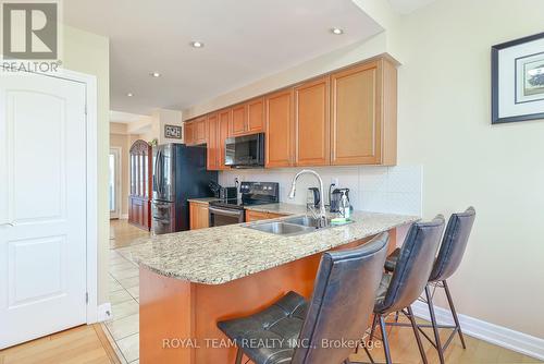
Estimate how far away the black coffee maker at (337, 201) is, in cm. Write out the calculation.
Opposite edges: (336, 187), (336, 212)
Actual size ~ 25.6 cm
Size in pixels = 212 - 187 = 25 px
Focal length ~ 270 px
Depth = focal length * actual size / size in pixels = 270 * 25.6 / 25 = 276.5 cm
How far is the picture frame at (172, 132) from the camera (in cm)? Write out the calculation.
Opposite edges: (164, 132), (182, 132)
Actual size ~ 33.4 cm
Size in pixels = 182 - 164 = 18 px
Depth = focal length * actual size / size in pixels = 270 * 33.4 / 18 = 501.0 cm
